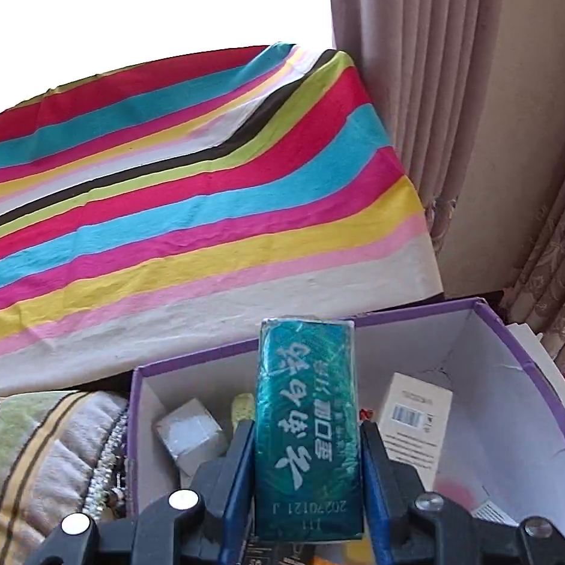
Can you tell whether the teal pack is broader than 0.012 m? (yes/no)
Yes
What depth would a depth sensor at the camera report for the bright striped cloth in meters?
0.388 m
